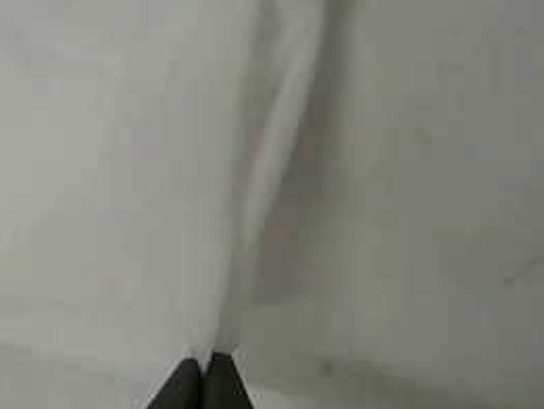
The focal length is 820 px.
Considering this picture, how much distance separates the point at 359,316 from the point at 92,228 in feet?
0.291

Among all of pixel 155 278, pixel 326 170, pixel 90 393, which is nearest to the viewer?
pixel 326 170

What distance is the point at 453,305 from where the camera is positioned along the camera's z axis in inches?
6.00

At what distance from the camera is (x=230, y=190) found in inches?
7.37

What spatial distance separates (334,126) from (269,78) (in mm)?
20

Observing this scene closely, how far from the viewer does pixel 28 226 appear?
0.243 metres

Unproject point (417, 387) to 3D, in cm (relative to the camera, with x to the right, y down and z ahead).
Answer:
(2.8, 3.6, 15.9)

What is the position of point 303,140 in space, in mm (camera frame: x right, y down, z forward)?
(6, -13, 172)

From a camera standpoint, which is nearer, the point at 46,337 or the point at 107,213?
the point at 107,213

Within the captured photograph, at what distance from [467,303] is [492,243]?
12 mm

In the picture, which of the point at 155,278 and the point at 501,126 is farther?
the point at 155,278

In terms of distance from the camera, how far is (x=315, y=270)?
0.173 metres

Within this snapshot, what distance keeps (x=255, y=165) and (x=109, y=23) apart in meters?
0.059

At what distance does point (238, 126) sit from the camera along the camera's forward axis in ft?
0.599

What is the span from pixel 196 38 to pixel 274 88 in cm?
2.5

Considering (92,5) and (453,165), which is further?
(92,5)

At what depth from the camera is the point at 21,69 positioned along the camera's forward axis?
0.237 meters

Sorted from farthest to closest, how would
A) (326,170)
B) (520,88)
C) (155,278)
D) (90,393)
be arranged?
(90,393) → (155,278) → (326,170) → (520,88)

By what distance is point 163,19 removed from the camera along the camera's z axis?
195mm

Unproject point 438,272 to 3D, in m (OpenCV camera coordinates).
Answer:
(0.031, 0.013, 0.154)

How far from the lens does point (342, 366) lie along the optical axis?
0.561 ft

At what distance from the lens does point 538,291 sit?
0.142 m

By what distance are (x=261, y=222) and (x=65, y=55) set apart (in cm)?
8.0
